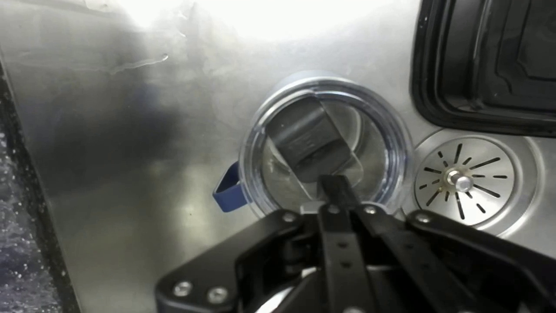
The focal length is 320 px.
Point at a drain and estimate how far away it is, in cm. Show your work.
Position in the image: (466, 177)
Edges: (421, 163), (511, 194)
Size in pixels = √((511 - 421)² + (194 - 163)²) = 95 px
Real size ≈ 8.4 cm
Depth = focal length · real size / size in pixels = 320 · 8.4 / 95 = 28.3 cm
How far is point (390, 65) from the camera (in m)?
0.257
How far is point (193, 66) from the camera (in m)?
0.267
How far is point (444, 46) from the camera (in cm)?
23.4
